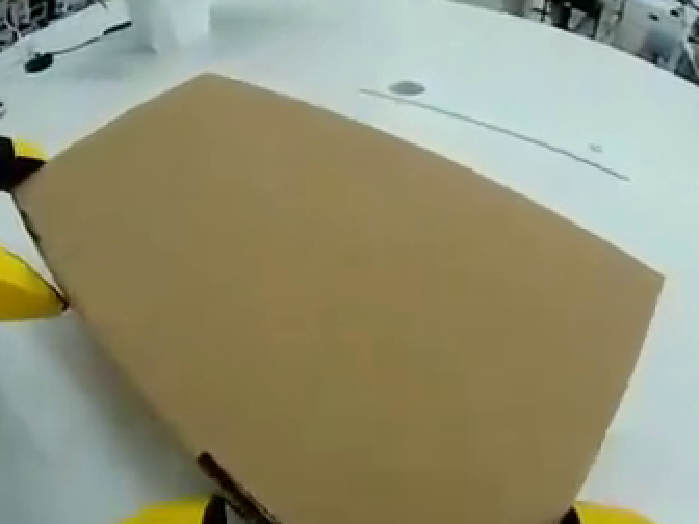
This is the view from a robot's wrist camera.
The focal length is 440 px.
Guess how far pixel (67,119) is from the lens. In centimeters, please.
I'd estimate 47.1 centimeters.
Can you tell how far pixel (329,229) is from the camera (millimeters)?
Pixel (329,229) sits about 147 millimeters away.
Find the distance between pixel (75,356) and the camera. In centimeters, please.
Estimated at 22.5 centimeters.
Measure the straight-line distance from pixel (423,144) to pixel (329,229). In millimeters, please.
They're about 258 millimeters apart.
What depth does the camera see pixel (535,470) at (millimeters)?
Maybe 91 millimeters.
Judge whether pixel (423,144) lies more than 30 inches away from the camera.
No
